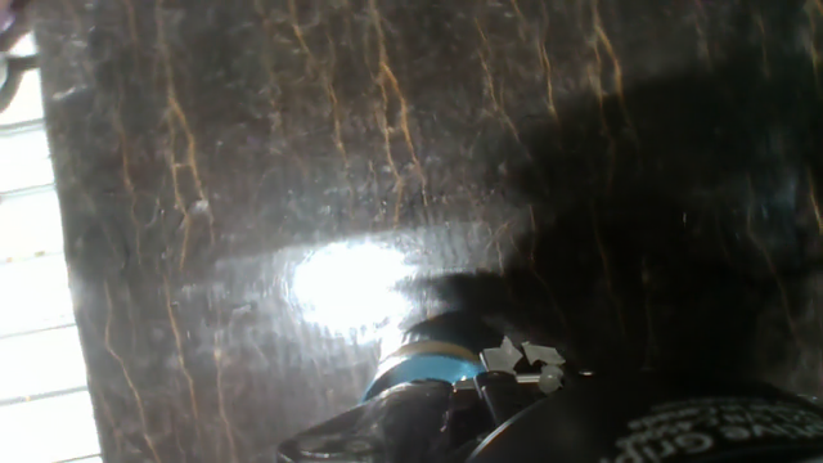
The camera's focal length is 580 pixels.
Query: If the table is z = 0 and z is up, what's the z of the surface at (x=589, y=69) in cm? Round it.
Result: Relative to the table, the height of the surface at (x=589, y=69) is 0cm.
